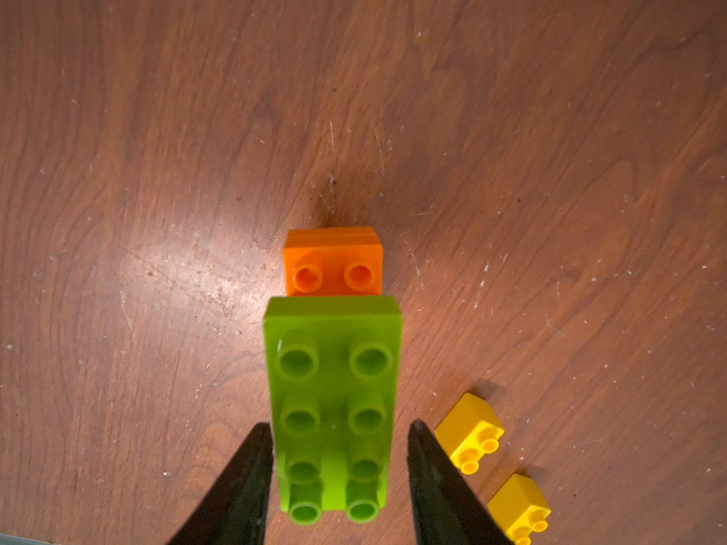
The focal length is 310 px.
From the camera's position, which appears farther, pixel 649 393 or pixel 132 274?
pixel 649 393

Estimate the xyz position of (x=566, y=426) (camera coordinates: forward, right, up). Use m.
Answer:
(0.198, 0.123, -0.088)

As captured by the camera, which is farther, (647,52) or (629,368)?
(629,368)

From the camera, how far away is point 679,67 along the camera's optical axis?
12.8cm

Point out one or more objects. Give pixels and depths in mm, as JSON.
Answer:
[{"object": "orange brick", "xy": [332, 262], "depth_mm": 101}, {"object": "long green brick", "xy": [331, 377], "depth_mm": 77}]

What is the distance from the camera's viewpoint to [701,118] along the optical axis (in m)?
0.14

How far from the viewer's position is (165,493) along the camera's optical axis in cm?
18.4

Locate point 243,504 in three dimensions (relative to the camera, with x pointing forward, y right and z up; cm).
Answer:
(7.0, -2.8, -5.0)

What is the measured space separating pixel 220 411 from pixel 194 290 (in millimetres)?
69

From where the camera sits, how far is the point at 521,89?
12.3cm

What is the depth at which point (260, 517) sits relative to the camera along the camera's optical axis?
8.2cm

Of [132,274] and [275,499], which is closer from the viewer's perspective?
[132,274]

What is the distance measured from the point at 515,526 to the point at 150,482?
0.737ft

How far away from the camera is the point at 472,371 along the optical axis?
17.3cm

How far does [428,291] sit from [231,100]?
11.3cm

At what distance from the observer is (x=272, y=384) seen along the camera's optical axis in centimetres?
7.6

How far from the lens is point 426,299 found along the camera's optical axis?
15.3 centimetres
